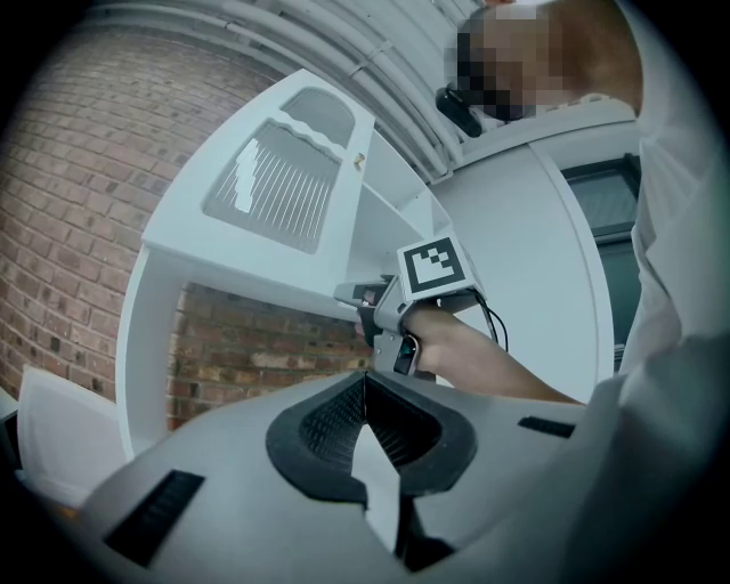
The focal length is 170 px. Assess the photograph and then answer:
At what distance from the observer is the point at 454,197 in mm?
1303

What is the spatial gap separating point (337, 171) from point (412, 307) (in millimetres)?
340

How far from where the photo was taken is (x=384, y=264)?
769 mm

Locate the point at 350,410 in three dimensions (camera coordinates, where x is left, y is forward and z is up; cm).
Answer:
(0.8, 8.7, -7.0)

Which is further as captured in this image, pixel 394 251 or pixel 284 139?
pixel 394 251

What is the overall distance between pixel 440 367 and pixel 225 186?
1.207ft

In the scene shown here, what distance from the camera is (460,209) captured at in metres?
1.240

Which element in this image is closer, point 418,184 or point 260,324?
point 260,324

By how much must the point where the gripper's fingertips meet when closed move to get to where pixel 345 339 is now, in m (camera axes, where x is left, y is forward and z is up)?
(0.087, 0.582, -0.154)

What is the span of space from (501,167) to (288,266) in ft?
5.829

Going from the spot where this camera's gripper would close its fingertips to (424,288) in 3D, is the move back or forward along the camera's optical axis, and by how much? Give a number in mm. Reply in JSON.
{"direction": "forward", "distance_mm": 45}

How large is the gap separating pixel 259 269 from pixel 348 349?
565 mm

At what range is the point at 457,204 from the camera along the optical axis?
1268 millimetres

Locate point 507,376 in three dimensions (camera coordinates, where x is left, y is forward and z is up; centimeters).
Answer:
(-14.6, 13.5, -9.0)

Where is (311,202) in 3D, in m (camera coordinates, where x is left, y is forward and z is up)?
(0.096, 0.290, 0.160)

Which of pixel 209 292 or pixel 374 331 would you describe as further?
pixel 209 292

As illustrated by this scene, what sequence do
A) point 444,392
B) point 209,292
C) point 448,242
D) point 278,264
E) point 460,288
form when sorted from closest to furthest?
1. point 444,392
2. point 460,288
3. point 448,242
4. point 278,264
5. point 209,292

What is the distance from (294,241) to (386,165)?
0.618 m

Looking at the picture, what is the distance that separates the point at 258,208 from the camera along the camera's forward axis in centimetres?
22.6

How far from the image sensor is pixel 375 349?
19.5 cm

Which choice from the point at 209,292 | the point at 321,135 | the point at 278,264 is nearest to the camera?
the point at 278,264

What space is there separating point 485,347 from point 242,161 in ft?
1.368

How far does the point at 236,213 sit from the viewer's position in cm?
20.4

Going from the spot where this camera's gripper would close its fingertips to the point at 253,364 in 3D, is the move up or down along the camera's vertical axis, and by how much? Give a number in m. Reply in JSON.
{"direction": "down", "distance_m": 0.174}

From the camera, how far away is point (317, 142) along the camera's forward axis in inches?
11.61

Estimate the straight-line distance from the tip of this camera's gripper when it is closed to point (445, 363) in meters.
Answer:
0.095

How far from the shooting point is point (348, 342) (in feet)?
2.307
